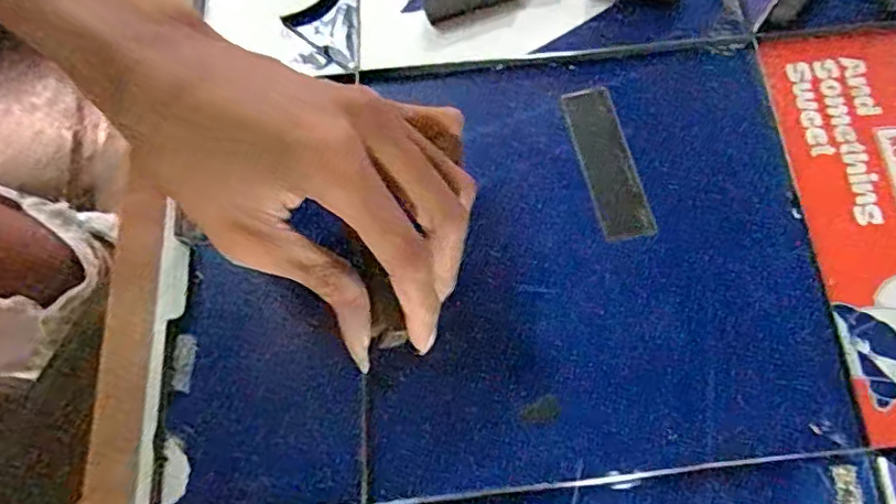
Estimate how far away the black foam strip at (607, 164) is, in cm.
29.8
